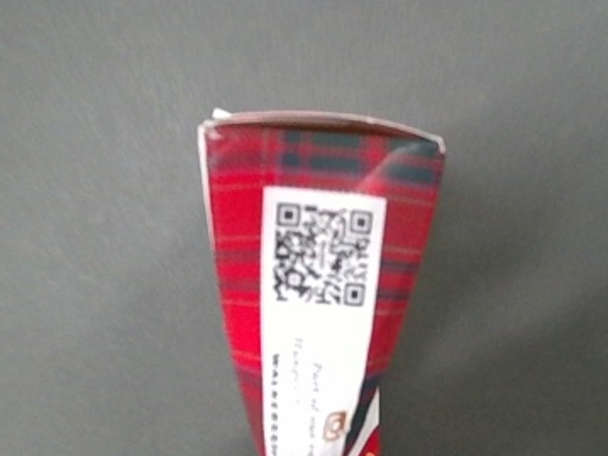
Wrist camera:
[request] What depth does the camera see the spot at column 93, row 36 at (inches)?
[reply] about 9.0 in
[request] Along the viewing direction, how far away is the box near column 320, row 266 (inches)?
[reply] about 4.2 in
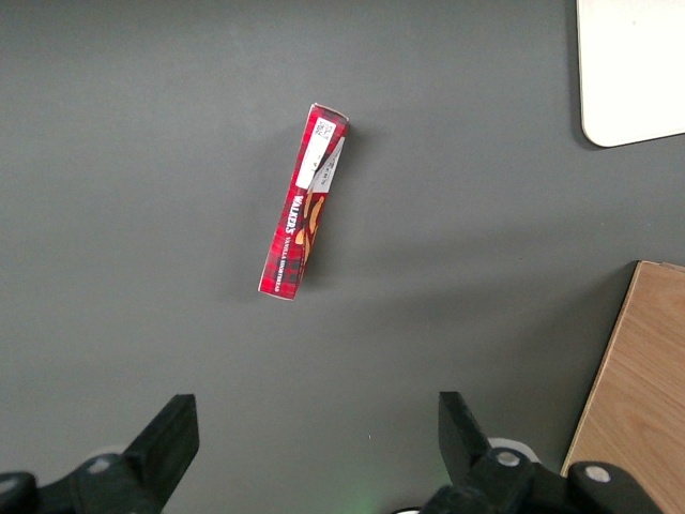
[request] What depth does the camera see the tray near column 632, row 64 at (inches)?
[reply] about 19.3 in
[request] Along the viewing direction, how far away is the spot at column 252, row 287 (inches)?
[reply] about 22.5 in
